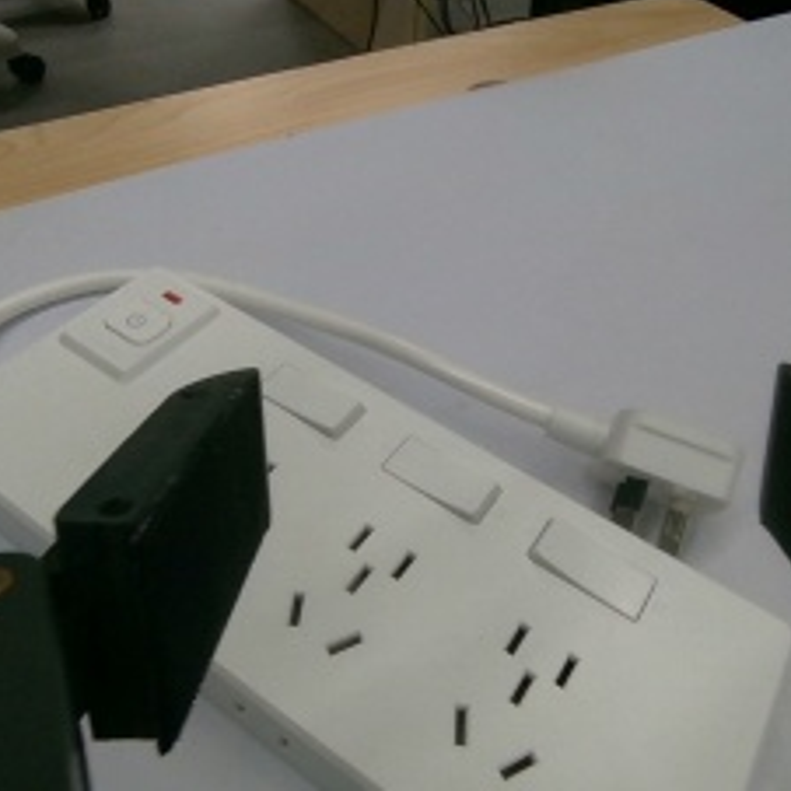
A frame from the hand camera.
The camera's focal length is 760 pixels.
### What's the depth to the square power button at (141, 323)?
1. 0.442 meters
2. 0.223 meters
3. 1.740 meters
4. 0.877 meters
2. 0.223 meters

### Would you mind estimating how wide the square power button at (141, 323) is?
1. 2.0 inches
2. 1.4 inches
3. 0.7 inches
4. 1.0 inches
2. 1.4 inches

